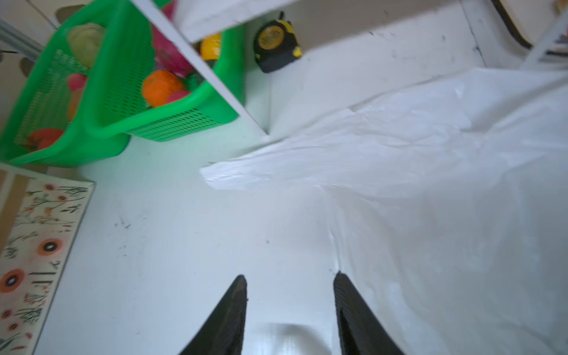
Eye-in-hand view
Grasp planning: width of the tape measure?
I'd put it at 6.7 centimetres.
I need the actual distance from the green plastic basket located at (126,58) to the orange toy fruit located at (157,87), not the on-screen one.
They're about 10.9 centimetres apart.
